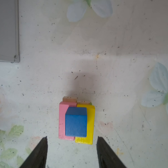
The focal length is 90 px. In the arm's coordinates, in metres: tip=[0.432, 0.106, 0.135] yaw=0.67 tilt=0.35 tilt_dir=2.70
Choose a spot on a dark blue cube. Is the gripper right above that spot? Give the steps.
Dark blue cube: pixel (76, 125)
Spot straight below the gripper: (75, 126)
Gap right in the picture ≈ 0.001 m
Gap up in the picture ≈ 0.002 m
Picture right, in the arm's axes = (cos(yaw), sin(yaw)) = (cos(0.67), sin(0.67)) = (0.784, 0.621)
Picture up, in the arm's axes = (-sin(yaw), cos(yaw)) = (-0.621, 0.784)
Move = gap right * picture right + gap up * picture up = 0.001 * (0.784, 0.621) + 0.002 * (-0.621, 0.784) = (0.000, 0.002) m
Target = tip + move = (0.432, 0.106) + (0.000, 0.002) = (0.432, 0.108) m
Distance to move = sqrt(0.000^2 + 0.002^2) = 0.002 m
Lined up (within 0.02 m)? 0.002 < 0.02, so yes
